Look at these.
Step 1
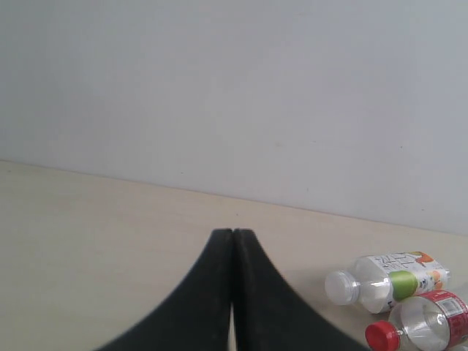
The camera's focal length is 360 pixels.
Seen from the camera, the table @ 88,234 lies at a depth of 514 millimeters.
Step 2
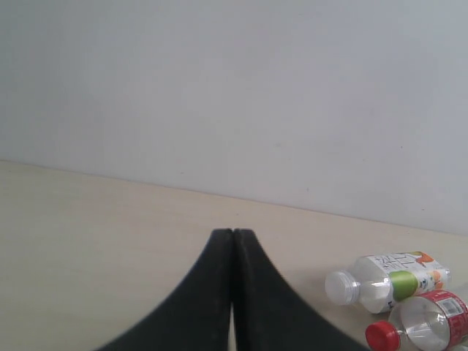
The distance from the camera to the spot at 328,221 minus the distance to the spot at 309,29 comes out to 99 millimeters.
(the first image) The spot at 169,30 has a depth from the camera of 603 millimeters.
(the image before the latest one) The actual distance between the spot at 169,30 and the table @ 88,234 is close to 349 millimeters.
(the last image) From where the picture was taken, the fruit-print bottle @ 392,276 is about 454 millimeters away.
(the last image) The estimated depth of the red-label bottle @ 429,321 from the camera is 379 millimeters.
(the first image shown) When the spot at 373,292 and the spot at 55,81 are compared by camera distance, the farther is the spot at 55,81.
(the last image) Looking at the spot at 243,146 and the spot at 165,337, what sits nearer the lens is the spot at 165,337.
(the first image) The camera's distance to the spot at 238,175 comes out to 708 millimeters.
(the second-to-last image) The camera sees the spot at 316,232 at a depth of 656 millimeters.
